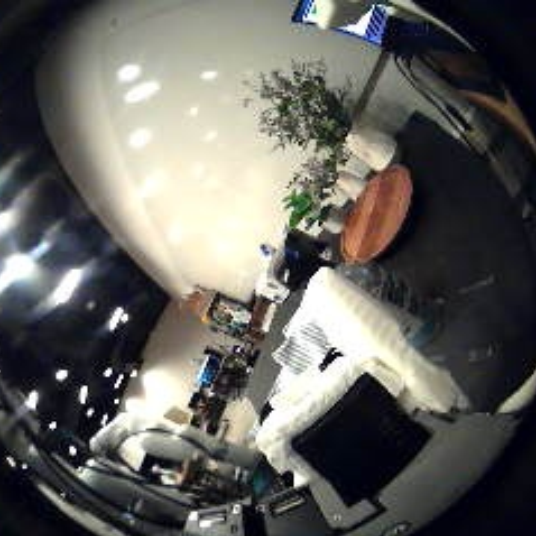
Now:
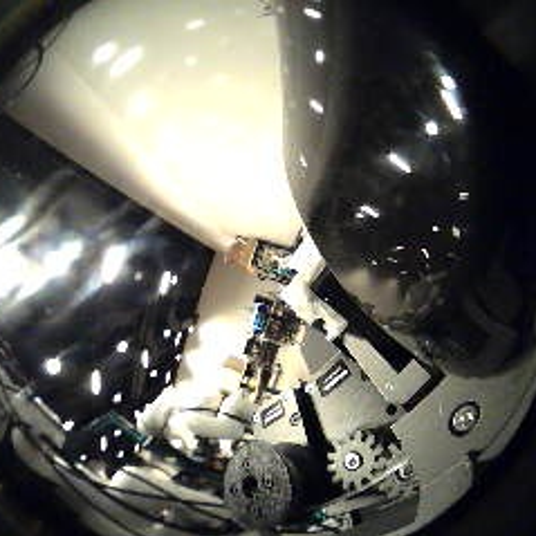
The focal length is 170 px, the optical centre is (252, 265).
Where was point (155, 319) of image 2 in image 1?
[99, 355]
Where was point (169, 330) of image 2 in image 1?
[111, 370]
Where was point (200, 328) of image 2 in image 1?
[144, 374]
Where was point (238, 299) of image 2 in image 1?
[188, 350]
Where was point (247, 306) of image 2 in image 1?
[196, 357]
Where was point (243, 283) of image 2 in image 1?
[194, 334]
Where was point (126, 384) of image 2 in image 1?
[59, 418]
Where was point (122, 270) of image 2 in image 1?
[76, 294]
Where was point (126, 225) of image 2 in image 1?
[90, 250]
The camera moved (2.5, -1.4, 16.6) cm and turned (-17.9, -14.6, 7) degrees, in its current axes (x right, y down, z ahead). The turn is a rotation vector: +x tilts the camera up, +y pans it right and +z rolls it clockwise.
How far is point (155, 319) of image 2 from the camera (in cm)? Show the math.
In image 1: (99, 355)
Lens distortion: too large to triangulate
Depth by eye ≈ 432.5 cm
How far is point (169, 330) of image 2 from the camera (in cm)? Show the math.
In image 1: (111, 370)
Lens distortion: too large to triangulate
Depth by eye ≈ 495.5 cm
